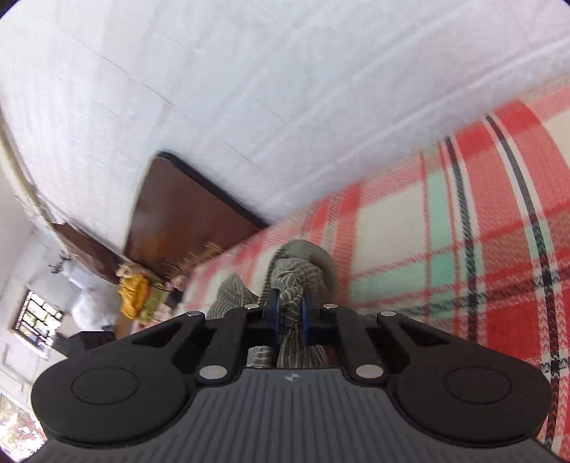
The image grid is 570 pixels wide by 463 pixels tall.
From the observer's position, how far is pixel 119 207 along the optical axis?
668mm

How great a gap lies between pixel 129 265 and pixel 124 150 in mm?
727

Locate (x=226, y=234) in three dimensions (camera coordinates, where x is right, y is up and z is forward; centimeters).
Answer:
(-14.3, -1.0, 56.4)

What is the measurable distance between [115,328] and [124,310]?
409 mm

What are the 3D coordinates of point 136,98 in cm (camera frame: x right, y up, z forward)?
(-24.6, 20.7, 33.3)

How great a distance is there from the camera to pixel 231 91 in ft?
0.981

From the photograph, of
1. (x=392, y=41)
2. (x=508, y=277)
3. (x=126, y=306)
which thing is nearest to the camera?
(x=508, y=277)

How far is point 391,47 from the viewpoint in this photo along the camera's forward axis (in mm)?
206

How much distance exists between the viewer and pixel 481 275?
0.447 ft

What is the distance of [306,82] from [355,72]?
0.056 meters

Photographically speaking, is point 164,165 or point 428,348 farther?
point 164,165

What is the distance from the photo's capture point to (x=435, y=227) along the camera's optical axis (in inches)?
7.31

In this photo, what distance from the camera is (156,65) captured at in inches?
11.00

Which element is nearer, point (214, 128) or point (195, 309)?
point (214, 128)

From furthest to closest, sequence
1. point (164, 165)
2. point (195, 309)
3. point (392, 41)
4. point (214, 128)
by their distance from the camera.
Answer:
point (195, 309), point (164, 165), point (214, 128), point (392, 41)

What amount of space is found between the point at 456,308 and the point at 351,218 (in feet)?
0.526

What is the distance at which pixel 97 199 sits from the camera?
68.0cm

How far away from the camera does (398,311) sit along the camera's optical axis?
17.8 centimetres

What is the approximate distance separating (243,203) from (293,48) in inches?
11.96

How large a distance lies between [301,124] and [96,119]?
0.412 metres

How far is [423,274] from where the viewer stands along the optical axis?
17.6cm

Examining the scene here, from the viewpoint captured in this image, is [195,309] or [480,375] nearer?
[480,375]

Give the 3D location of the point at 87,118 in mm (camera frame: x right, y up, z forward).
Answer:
(-415, 226, 388)
